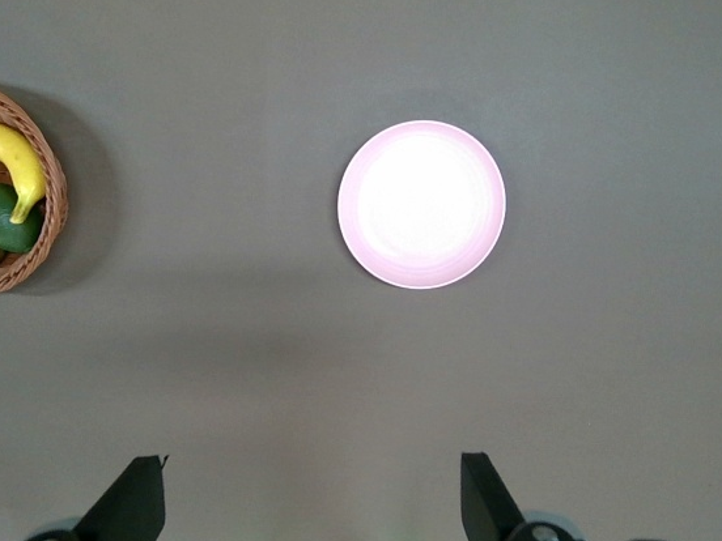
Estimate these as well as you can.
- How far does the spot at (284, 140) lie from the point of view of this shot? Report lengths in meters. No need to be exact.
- 0.61 meters
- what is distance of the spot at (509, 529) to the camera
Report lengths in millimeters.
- 112 millimeters
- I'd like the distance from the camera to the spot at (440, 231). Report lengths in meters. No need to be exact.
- 0.62 meters
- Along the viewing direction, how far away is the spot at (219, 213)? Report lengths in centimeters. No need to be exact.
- 62 centimeters
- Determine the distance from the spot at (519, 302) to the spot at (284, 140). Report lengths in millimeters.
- 356 millimeters
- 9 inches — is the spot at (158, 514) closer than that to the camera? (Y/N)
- Y
